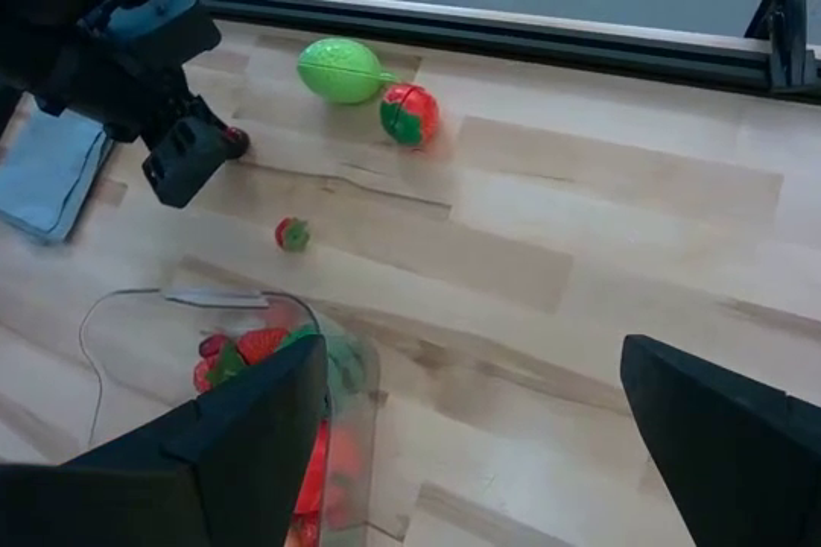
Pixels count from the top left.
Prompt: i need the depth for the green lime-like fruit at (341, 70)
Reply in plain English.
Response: The depth of the green lime-like fruit at (341, 70) is 15.0 inches.

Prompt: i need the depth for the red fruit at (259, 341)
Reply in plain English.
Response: The depth of the red fruit at (259, 341) is 14.2 inches.

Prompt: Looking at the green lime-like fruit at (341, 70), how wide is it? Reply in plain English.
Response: The green lime-like fruit at (341, 70) measures 2.2 inches across.

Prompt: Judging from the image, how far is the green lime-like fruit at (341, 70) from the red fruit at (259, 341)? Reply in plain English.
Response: A string stretched from the green lime-like fruit at (341, 70) to the red fruit at (259, 341) would measure 8.4 inches.

